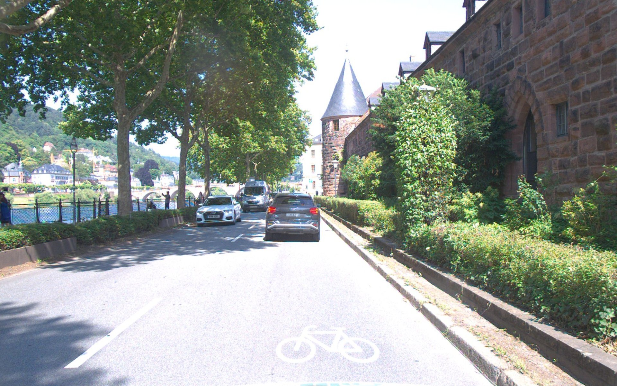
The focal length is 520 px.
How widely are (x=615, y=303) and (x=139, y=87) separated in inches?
1535

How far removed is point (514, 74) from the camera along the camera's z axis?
64.9ft

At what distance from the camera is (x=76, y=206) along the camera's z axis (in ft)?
92.9

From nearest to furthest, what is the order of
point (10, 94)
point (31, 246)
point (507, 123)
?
point (31, 246), point (507, 123), point (10, 94)

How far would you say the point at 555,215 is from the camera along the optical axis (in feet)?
48.6

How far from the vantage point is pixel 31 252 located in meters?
11.9

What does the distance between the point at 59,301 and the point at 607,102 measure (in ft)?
45.9

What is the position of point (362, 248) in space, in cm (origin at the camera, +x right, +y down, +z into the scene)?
(123, 142, 1313)

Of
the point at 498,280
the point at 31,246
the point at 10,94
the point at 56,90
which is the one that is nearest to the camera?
the point at 498,280

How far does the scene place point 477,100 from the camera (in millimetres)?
20264

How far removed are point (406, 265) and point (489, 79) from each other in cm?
1486

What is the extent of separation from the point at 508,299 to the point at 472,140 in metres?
14.6

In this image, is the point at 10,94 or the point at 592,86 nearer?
the point at 592,86

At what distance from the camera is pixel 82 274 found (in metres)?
10.4

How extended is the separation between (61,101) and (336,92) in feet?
160

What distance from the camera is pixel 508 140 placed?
19.4 m

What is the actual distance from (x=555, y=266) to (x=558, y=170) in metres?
13.2

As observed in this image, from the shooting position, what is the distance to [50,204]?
84.9 ft

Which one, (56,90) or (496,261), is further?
(56,90)

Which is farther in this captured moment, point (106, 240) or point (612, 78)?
point (106, 240)

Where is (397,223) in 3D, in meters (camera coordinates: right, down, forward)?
(2.13, 0.81, 13.18)

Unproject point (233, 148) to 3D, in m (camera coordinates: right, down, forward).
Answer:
(-10.86, -5.43, 70.65)

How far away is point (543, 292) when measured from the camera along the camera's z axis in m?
5.10
